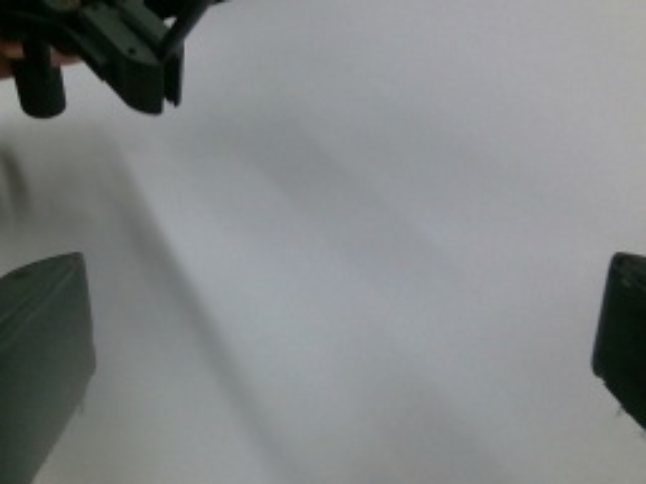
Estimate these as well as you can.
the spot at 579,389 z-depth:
20 cm
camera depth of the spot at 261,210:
29 cm
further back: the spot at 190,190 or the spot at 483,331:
The spot at 190,190
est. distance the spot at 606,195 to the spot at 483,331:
10 cm
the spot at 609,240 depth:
25 cm
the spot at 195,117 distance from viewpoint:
38 cm
